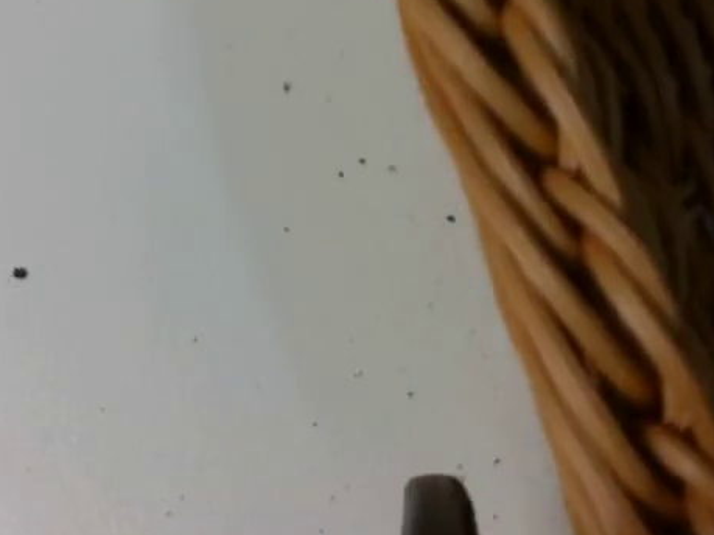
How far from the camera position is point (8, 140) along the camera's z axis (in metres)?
0.177

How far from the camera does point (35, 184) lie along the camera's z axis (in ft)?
0.573

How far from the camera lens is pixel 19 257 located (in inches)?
6.77

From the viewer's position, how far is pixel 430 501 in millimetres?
112

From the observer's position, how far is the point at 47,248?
0.564 ft

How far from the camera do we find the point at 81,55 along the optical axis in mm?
179

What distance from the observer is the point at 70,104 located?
17.7 cm

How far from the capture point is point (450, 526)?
104 mm

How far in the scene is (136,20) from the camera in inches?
7.08
